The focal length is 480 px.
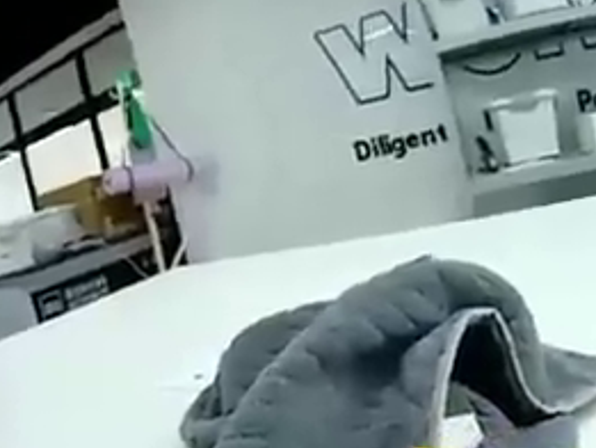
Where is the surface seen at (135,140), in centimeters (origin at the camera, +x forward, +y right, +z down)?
(240.8, -83.9, -44.4)

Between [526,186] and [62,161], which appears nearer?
[526,186]

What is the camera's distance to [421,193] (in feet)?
8.371

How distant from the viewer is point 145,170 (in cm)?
227.3

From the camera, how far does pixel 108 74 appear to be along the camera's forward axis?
358.9 centimetres

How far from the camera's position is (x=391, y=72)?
2474mm

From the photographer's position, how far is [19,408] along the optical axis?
0.391 m

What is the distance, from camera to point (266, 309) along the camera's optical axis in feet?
2.018

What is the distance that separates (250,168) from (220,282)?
1.957m

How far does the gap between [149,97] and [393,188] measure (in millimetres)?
1586

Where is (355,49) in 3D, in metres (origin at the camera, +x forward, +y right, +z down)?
(2.510, 0.354, -0.929)

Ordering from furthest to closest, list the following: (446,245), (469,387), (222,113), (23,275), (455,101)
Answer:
(222,113), (455,101), (23,275), (446,245), (469,387)

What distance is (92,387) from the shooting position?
435 mm

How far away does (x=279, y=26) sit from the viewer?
101.95 inches

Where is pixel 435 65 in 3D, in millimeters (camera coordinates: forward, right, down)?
(1796, 574, -605)

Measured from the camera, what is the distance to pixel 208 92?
9.033ft

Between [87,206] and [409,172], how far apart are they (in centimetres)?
183.3

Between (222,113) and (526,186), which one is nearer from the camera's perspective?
(526,186)

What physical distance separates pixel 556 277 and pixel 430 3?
169.5cm

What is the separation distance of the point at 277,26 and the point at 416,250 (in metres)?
2.175

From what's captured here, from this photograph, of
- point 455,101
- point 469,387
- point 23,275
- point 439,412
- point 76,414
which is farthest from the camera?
point 455,101

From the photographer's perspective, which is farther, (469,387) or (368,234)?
(368,234)

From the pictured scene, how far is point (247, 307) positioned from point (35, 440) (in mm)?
360
